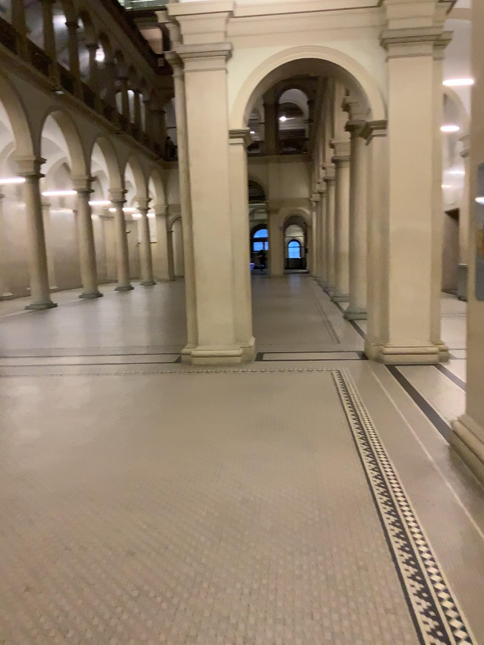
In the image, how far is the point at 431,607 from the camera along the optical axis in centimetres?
230

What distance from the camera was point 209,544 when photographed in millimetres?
2846

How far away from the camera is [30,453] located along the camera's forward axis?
4.22 m

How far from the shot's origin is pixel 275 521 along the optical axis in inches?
121

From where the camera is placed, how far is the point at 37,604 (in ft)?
7.82

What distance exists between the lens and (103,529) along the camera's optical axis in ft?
9.96

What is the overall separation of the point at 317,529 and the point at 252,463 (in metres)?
0.99

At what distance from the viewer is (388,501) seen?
10.7 ft

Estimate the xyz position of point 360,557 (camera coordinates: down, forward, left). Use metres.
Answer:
(1.22, 2.70, -0.60)

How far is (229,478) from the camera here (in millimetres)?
3656

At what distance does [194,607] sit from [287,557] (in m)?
0.58

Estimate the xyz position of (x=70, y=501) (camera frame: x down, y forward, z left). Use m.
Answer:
(1.18, 3.39, 1.08)

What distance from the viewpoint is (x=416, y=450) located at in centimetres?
405

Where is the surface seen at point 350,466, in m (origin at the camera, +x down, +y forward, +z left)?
(1.07, 3.80, -0.78)

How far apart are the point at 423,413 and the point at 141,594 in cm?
320
